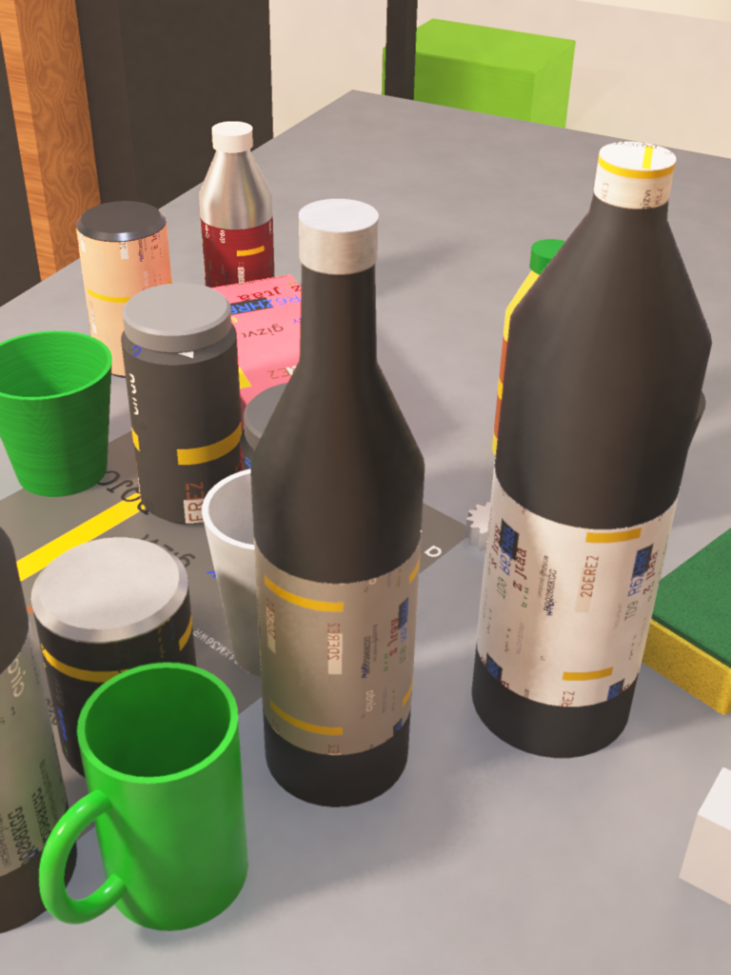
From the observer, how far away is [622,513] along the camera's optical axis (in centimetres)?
51.9

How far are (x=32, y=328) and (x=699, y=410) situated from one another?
55.3 centimetres

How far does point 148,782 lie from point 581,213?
2.850ft

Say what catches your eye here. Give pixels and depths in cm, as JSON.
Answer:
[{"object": "mug", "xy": [156, 822], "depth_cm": 48.4}, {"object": "can", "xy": [120, 265], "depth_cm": 85.0}]

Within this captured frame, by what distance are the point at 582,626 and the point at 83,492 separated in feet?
1.258

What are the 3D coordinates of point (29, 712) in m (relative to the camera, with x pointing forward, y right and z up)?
(0.479, -0.138, -0.092)

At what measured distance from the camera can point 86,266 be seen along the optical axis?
864 millimetres

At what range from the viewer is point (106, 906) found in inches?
20.15

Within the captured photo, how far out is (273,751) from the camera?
0.588m

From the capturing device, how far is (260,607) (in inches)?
21.22

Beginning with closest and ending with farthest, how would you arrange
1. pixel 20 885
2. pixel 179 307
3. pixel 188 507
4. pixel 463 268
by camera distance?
pixel 20 885 < pixel 179 307 < pixel 188 507 < pixel 463 268

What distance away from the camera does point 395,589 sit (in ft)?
1.687

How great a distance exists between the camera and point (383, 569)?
0.501 meters

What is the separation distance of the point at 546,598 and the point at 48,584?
0.237 m

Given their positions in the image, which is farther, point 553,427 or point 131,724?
point 131,724

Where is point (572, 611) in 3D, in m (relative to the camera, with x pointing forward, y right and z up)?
(0.553, 0.098, -0.059)

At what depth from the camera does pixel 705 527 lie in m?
0.775

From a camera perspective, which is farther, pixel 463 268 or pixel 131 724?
pixel 463 268
